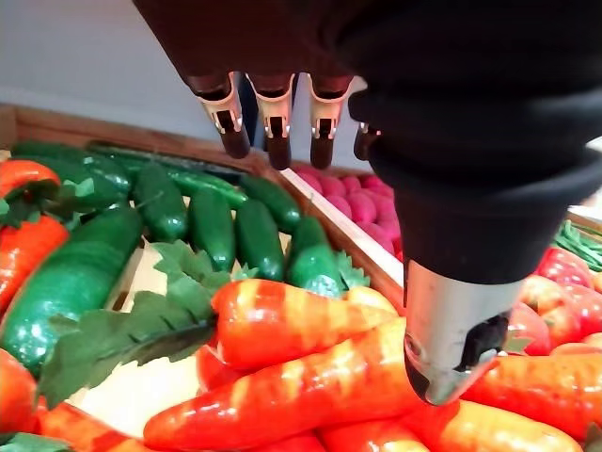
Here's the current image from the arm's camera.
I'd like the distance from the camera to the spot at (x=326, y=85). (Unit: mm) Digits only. 132
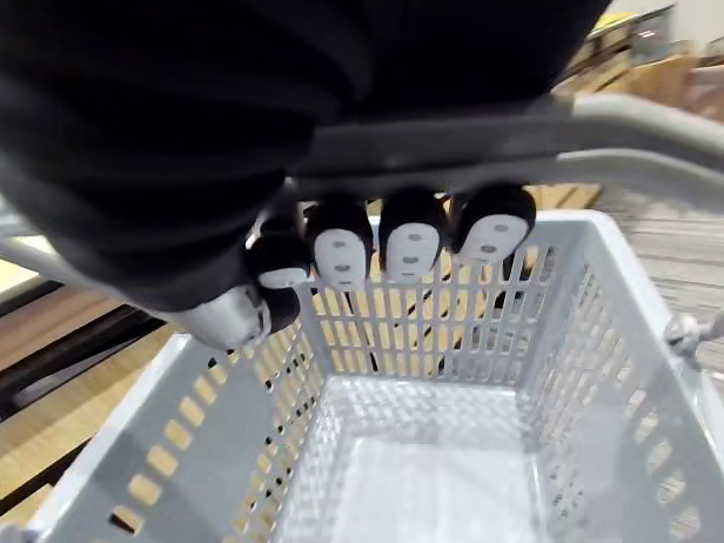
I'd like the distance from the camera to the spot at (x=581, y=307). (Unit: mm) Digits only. 240
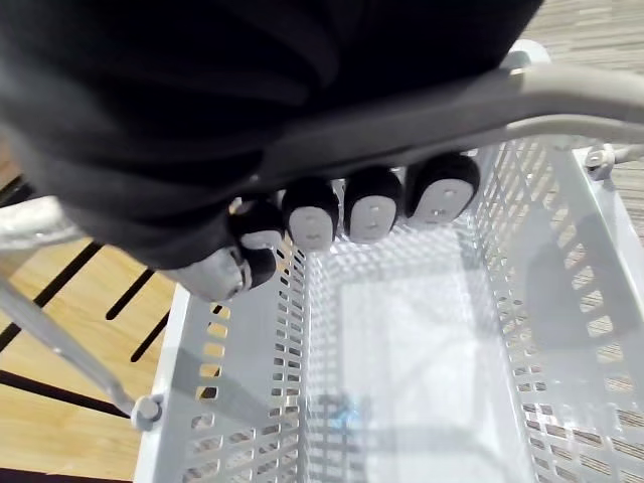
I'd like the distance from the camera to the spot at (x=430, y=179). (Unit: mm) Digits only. 79
